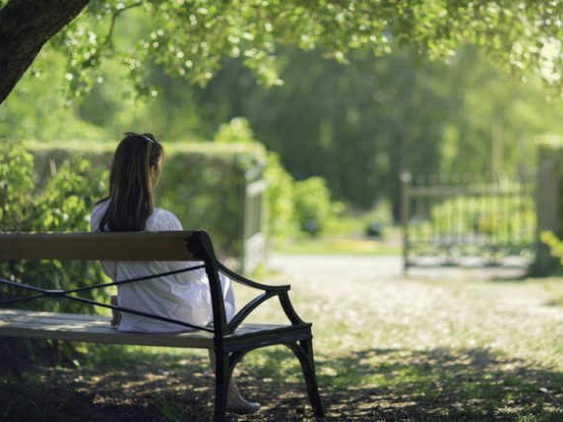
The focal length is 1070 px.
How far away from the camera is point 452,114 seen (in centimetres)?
3484

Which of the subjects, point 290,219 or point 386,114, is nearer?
point 290,219

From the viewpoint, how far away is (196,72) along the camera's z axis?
809cm

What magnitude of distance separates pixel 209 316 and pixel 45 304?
1.95m

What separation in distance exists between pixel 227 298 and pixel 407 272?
31.5 ft

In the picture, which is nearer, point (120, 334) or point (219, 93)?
point (120, 334)

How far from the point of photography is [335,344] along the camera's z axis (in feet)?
27.0

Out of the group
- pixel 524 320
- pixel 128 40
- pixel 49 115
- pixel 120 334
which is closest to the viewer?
pixel 120 334

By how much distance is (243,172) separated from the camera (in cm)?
1391

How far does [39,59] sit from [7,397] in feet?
8.82

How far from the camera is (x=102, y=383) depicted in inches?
255

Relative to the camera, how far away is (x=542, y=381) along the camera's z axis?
6251 mm

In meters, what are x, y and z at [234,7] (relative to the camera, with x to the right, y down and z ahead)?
(-0.33, -1.43, 7.57)

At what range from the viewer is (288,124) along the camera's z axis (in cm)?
3514

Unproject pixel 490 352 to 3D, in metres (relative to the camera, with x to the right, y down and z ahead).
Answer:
(1.47, 1.00, 7.55)

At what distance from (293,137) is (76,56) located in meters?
27.8

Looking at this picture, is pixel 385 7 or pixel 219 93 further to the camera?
pixel 219 93

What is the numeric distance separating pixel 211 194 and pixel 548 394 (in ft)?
28.3

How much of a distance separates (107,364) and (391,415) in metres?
2.33

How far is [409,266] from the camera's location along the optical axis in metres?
14.7

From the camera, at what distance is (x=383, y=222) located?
32.8 metres

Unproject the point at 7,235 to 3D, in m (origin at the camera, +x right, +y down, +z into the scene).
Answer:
(-1.41, 0.13, 5.56)

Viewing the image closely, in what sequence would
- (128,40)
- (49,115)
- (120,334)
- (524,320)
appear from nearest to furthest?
1. (120,334)
2. (524,320)
3. (49,115)
4. (128,40)
